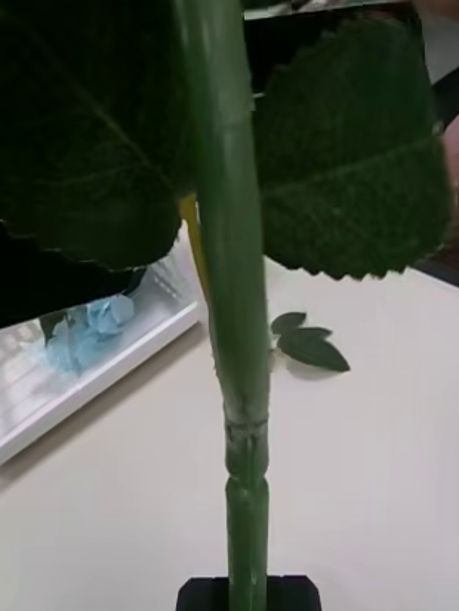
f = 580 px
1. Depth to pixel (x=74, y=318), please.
74.3 cm
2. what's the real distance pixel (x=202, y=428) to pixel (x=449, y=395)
24.2 cm
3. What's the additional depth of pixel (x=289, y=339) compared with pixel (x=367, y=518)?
19.8 cm
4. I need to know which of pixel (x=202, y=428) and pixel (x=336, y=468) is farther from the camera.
pixel (x=202, y=428)
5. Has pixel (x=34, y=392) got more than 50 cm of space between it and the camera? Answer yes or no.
yes
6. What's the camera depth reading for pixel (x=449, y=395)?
48.5 cm
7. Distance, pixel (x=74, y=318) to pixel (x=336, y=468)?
40.6 cm
